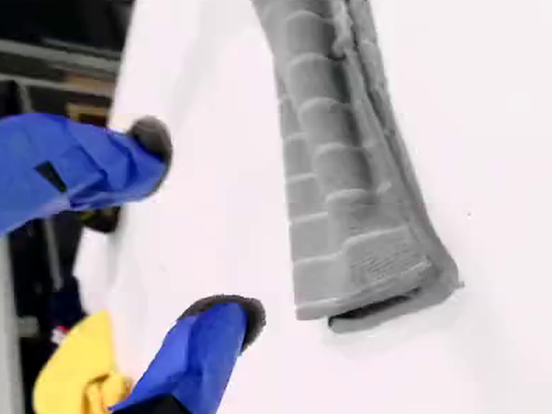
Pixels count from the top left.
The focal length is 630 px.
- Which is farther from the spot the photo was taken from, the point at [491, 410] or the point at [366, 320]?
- The point at [366, 320] is deeper.
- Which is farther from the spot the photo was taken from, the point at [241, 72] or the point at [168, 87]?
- The point at [168, 87] is deeper.
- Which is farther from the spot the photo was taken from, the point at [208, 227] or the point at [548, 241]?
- The point at [208, 227] is deeper.
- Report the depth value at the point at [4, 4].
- 87.8 inches.
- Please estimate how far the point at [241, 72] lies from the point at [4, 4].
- About 79.7 inches apart.
